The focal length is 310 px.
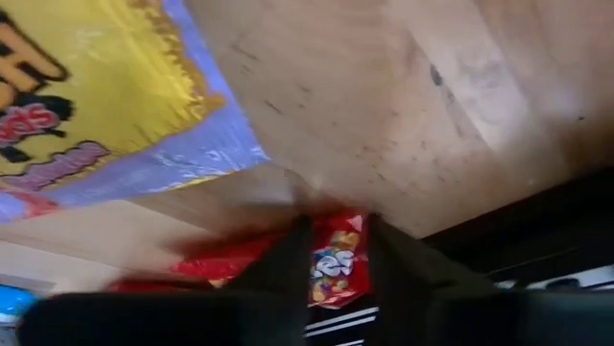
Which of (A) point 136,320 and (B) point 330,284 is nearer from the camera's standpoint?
(A) point 136,320

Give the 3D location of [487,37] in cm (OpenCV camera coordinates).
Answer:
(3.1, -2.4, 5.4)

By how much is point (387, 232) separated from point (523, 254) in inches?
1.80

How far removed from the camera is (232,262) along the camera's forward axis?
111 mm

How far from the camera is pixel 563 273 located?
8.9 centimetres

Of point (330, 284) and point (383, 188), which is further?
point (330, 284)

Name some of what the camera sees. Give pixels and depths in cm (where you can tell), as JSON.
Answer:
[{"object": "red packet", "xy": [330, 264], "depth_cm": 10.8}, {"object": "yellow packet", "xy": [86, 96]}]

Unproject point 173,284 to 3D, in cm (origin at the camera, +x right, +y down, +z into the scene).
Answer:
(-6.4, 5.2, 14.2)

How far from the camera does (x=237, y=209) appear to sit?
0.09m

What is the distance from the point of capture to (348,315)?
136 millimetres

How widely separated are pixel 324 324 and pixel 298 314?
0.252 ft

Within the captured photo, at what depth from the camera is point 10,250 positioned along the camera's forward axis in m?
0.10

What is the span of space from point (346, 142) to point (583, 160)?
0.07 meters

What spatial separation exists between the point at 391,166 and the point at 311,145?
2.2 cm

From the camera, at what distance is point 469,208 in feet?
0.32

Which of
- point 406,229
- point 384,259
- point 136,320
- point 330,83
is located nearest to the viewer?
point 136,320

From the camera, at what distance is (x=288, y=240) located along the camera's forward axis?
0.08 m

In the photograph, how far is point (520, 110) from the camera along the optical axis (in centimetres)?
6.8
